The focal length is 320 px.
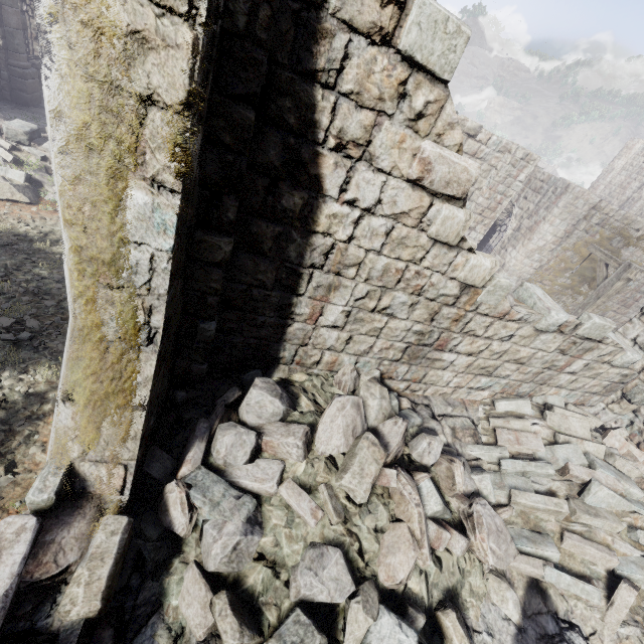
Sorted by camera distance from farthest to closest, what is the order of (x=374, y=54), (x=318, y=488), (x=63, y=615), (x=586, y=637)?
1. (x=586, y=637)
2. (x=318, y=488)
3. (x=374, y=54)
4. (x=63, y=615)

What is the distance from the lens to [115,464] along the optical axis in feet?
8.64

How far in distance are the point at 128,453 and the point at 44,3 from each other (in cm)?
280

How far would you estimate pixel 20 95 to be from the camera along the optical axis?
12648 millimetres

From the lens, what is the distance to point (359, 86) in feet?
8.90

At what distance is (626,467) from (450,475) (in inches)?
134

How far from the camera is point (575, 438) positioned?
17.5 ft

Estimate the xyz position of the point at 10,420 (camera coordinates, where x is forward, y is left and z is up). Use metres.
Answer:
(4.77, 4.61, -1.45)

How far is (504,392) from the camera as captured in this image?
6367 millimetres

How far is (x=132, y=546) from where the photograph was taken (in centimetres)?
283

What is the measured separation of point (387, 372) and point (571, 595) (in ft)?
11.6

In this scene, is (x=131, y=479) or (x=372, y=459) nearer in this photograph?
(x=131, y=479)

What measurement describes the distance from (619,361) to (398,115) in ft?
20.7

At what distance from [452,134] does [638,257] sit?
61.5 feet

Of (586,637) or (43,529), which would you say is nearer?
(43,529)

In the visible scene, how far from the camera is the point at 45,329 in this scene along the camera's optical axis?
6.14 meters

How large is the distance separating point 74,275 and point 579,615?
635 centimetres

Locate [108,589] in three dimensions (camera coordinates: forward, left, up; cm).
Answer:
(221, 146, -183)

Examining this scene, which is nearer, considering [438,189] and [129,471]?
[129,471]

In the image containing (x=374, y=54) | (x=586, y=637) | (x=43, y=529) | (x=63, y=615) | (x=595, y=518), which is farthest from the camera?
(x=595, y=518)

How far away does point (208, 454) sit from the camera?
3.49 m

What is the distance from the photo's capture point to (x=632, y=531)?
14.7ft

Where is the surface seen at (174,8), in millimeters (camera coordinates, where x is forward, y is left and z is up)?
(1557, 713, 1515)
